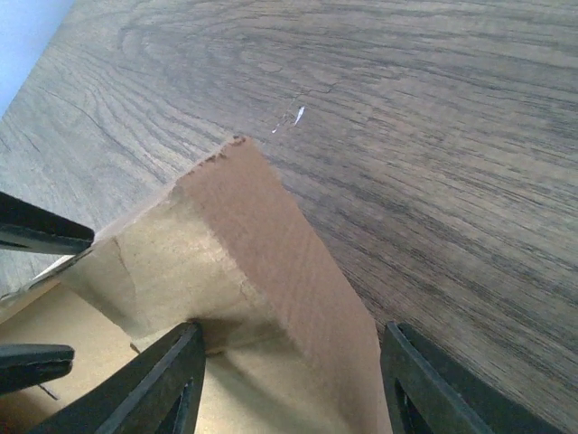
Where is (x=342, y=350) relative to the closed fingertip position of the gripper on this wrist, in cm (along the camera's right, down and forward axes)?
(1.5, 0.4, 0.7)

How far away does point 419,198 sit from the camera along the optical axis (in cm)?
14.9

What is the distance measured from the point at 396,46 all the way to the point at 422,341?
6.20 inches

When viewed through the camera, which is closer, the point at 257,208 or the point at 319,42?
the point at 257,208

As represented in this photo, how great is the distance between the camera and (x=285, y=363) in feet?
0.285

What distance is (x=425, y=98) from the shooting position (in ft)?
0.534

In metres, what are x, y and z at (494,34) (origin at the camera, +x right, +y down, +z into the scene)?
(0.092, -0.081, 0.155)

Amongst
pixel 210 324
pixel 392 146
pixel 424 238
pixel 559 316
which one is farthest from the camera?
pixel 392 146

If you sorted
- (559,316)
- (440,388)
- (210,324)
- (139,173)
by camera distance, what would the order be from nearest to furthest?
(440,388) < (210,324) < (559,316) < (139,173)

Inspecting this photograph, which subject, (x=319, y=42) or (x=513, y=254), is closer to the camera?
(x=513, y=254)

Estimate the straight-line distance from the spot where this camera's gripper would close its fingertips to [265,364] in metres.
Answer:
0.010

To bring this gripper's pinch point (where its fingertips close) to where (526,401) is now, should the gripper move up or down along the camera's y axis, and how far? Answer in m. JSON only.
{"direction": "down", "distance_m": 0.024}

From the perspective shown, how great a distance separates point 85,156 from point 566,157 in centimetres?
35.4

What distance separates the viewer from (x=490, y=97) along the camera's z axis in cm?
14.7

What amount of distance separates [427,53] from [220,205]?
0.144 m

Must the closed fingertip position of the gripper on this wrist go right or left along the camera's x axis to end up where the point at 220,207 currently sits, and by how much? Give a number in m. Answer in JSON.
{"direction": "left", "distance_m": 0.017}

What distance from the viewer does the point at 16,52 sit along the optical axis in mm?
519

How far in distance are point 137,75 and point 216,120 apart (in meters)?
0.140

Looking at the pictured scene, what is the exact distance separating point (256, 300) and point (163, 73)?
280mm

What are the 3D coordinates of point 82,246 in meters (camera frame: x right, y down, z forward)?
(-0.053, 0.008, 0.091)

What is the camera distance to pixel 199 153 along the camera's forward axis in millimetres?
238

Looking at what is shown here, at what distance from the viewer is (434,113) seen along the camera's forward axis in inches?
6.22

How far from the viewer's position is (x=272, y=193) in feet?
0.352

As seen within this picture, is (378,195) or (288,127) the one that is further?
(288,127)

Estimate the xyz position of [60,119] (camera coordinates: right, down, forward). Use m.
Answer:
(-0.253, -0.108, 0.389)

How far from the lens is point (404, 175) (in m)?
0.156

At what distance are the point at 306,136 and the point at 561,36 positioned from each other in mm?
116
